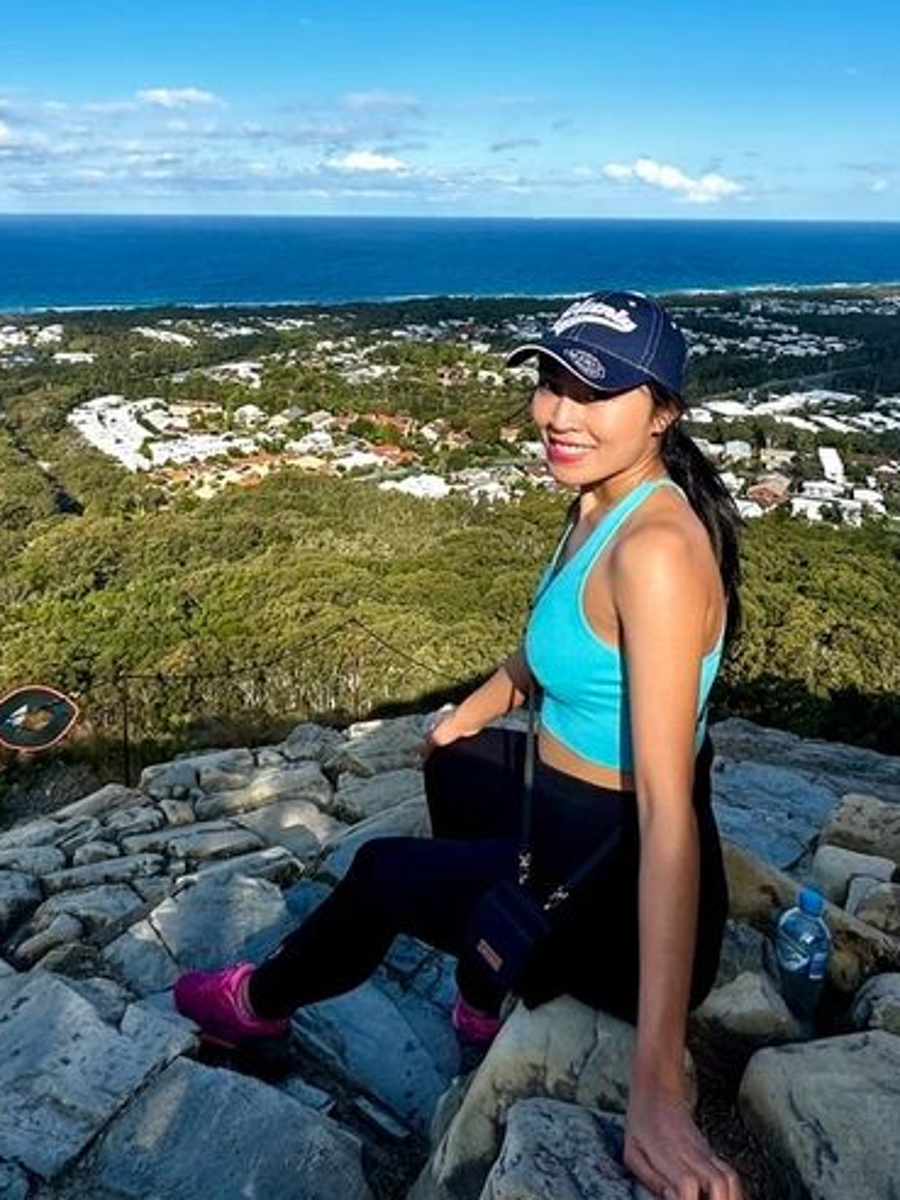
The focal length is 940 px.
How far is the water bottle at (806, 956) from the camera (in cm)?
231.8
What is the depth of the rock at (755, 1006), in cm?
211.5
